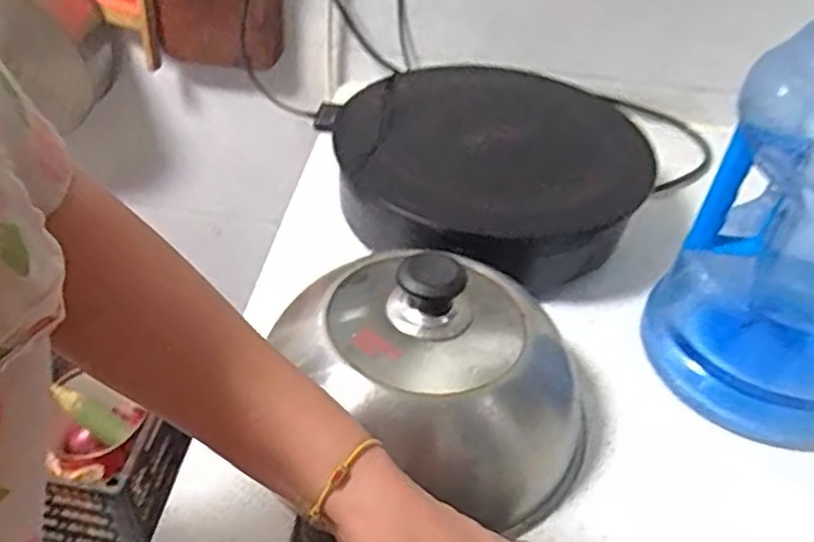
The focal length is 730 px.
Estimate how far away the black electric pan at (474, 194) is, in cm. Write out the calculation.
Opposite edges: (333, 111), (646, 201)
Real size ≈ 34.7 cm
Size in pixels = √((646 − 333)² + (201 − 111)²) = 326 px
Distance from the camera = focal length × real size ÷ size in pixels = 730 × 34.7 ÷ 326 = 77.7 cm
